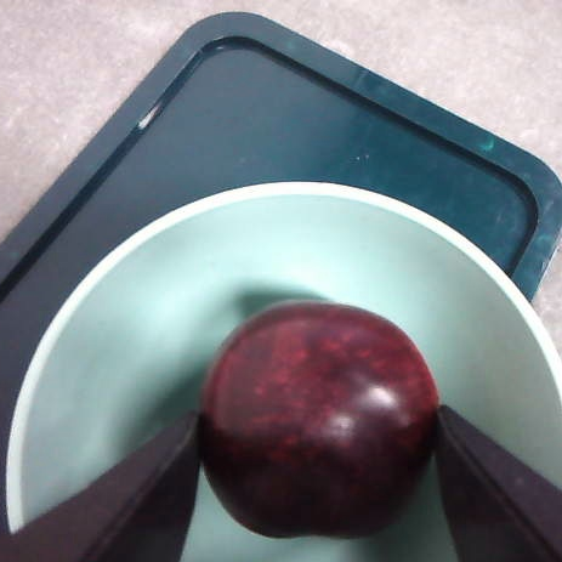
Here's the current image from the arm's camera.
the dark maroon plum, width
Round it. That'd be about 5 cm.
